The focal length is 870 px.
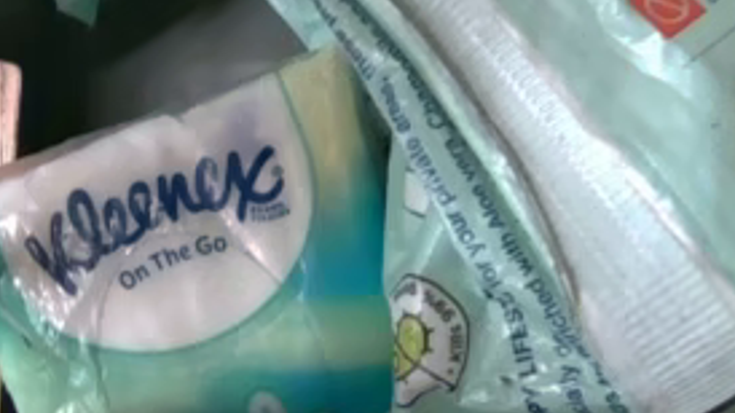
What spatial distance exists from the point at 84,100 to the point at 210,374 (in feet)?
0.167

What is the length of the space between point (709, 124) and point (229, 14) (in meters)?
0.068

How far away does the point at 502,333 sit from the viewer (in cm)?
7.9

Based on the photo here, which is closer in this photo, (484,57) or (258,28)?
(484,57)

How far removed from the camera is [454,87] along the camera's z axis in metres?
0.078

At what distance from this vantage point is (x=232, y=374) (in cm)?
9.3

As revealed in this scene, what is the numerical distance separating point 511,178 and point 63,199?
5.0 cm

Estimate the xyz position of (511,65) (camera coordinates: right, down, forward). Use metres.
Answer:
(0.012, -0.012, 0.078)

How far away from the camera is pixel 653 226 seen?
7.5cm

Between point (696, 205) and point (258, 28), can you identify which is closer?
point (696, 205)

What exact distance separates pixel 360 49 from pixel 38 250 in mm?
44

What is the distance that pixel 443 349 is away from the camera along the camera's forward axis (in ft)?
0.267

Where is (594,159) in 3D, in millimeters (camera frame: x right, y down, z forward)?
(19, -4, 76)

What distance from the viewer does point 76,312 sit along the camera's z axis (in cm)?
9.5

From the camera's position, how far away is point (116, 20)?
0.400 feet

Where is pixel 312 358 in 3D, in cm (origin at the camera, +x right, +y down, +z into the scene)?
(-0.6, 1.6, 9.1)

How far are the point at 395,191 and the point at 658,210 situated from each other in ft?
0.079

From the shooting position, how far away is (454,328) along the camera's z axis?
0.081 metres

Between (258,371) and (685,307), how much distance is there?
0.043 meters

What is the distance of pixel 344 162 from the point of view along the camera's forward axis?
88 mm
